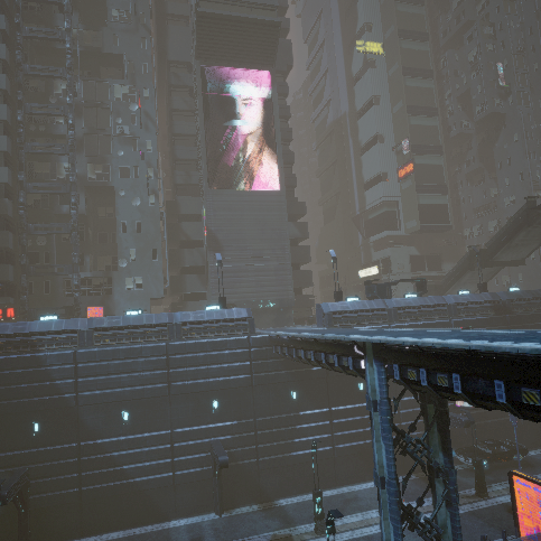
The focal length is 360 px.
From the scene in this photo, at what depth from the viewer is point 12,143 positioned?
33.2 meters

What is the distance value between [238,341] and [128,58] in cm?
3430

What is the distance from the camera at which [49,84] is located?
1442 inches

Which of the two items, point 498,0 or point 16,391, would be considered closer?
point 16,391

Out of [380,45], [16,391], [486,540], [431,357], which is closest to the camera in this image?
[431,357]

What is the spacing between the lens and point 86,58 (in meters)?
39.5

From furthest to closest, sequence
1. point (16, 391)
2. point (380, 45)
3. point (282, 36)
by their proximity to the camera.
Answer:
1. point (380, 45)
2. point (282, 36)
3. point (16, 391)

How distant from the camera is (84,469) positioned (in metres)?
21.6

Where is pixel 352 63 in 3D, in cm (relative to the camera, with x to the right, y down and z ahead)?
(1325, -3423, 6319)

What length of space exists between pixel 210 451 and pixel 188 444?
5.57ft

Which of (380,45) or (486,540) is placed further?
(380,45)

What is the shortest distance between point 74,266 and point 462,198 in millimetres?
64735

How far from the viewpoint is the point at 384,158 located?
187ft

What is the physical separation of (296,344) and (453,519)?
1077cm

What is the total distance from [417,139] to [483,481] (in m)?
46.1

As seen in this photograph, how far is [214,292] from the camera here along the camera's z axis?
37159 mm

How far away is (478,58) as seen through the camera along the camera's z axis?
6144 cm

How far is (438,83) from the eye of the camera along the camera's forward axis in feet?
231

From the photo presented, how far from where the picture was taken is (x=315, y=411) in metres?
27.1

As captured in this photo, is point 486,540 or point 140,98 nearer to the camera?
point 486,540

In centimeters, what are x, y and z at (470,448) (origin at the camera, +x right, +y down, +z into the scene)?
(1601, 1446, 2964)

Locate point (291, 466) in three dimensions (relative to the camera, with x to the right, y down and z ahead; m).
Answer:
(1.51, 14.61, 26.05)

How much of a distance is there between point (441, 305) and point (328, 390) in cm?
1298
